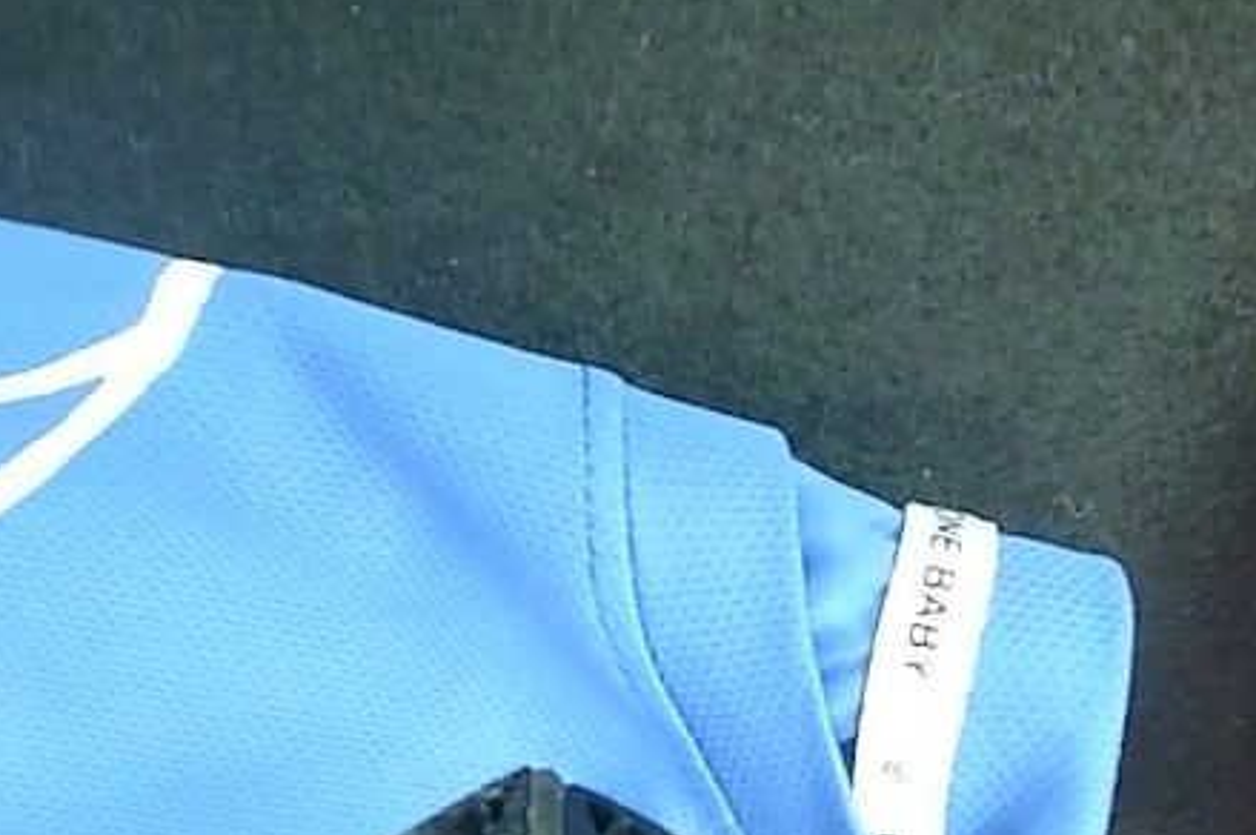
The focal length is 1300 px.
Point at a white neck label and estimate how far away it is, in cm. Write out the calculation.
Pixel: (931, 656)
Opposite edges: (859, 729), (959, 738)
Size in the image = √((959 − 859)² + (738 − 729)²) = 100 px
Physical size ≈ 1.1 cm
Distance from the camera = focal length × physical size / size in the image = 1300 × 1.1 / 100 = 14.3 cm
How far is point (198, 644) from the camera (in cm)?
15.7
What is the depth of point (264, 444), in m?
0.150
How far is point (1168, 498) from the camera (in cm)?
16.9
